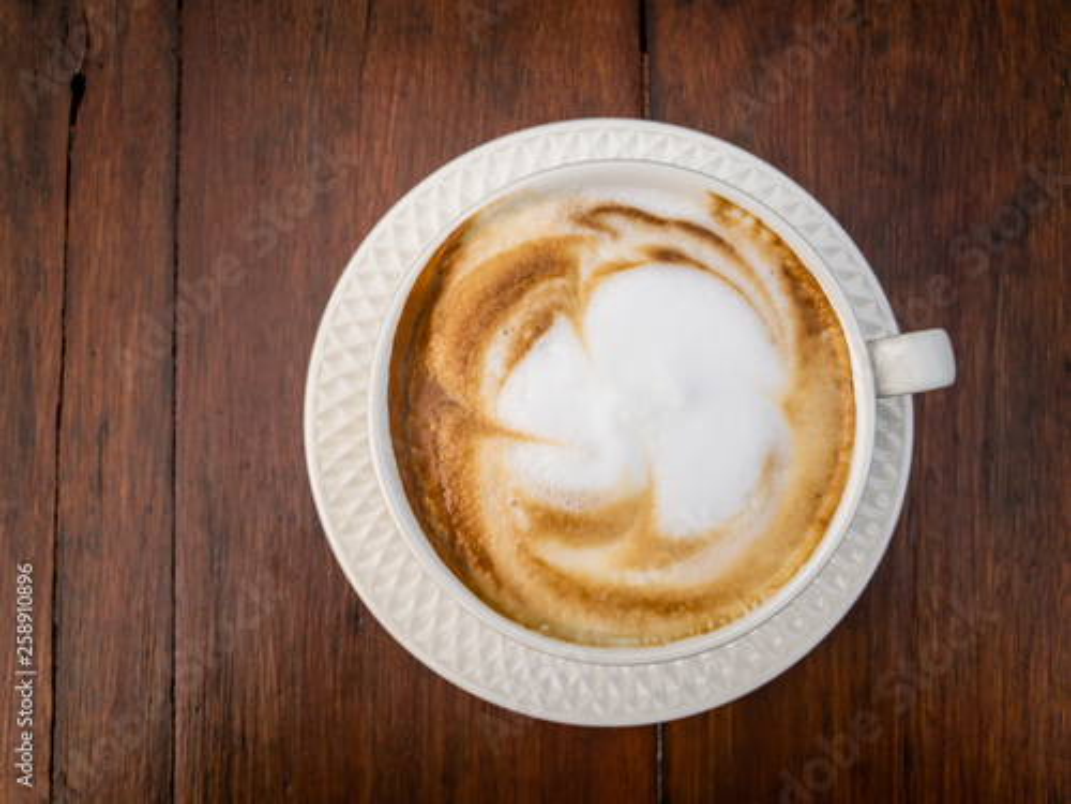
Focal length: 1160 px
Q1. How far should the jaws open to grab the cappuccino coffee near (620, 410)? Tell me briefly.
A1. Just about 10.1 centimeters.

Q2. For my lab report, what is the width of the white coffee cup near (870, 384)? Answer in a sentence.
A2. My estimate is 10.4 centimeters.

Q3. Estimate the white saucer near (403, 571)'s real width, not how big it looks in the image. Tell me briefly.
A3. roughly 14.8 centimeters

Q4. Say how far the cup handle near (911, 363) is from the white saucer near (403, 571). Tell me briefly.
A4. About 12.8 centimeters.

